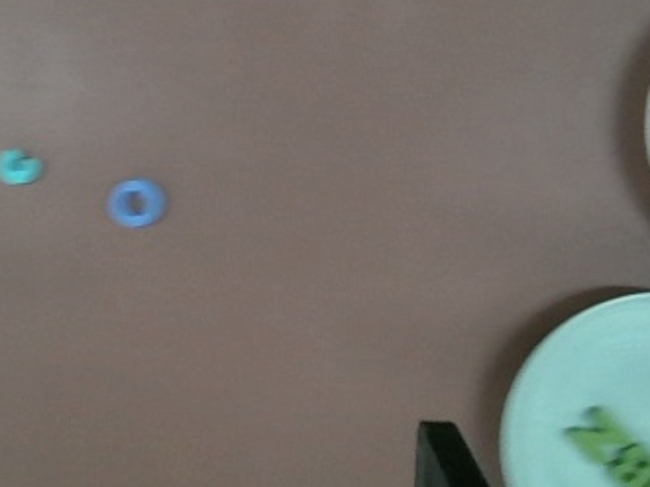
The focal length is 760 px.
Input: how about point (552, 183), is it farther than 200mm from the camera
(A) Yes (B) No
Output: (A) Yes
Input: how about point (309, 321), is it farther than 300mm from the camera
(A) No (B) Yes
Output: (B) Yes
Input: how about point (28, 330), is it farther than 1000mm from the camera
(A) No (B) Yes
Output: (A) No
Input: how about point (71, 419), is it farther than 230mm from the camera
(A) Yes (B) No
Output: (A) Yes
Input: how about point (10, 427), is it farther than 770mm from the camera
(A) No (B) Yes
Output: (A) No
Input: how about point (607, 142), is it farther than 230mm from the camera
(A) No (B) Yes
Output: (B) Yes
